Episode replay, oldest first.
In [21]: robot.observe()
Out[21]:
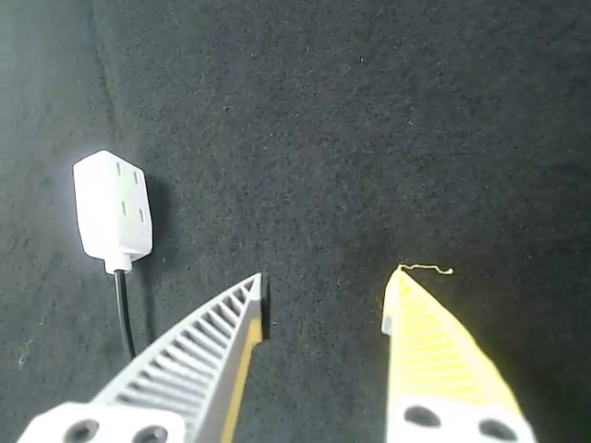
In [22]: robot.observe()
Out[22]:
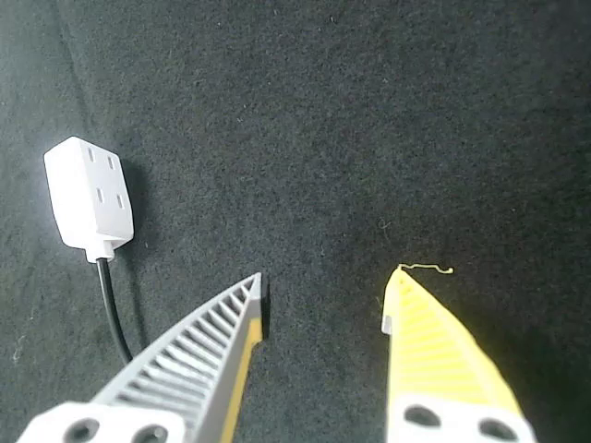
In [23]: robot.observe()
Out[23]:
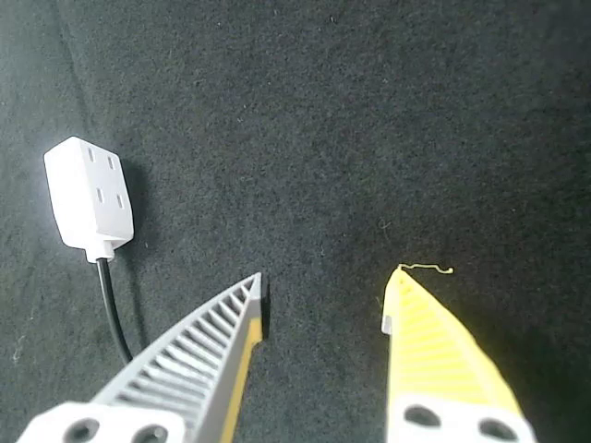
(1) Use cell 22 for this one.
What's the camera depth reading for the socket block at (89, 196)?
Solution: ~7.4 inches
